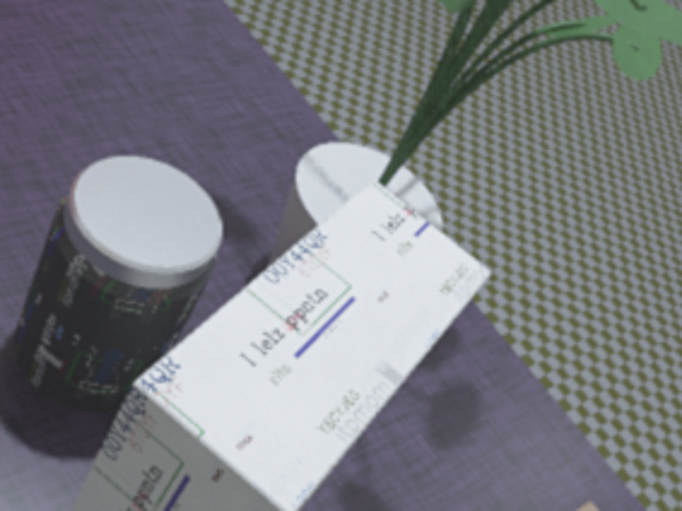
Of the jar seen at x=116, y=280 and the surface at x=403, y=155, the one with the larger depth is the surface at x=403, y=155.
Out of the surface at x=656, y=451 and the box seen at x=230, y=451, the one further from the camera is the surface at x=656, y=451.
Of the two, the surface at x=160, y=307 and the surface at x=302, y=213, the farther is the surface at x=302, y=213.
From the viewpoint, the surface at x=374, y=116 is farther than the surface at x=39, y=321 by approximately 66 in.
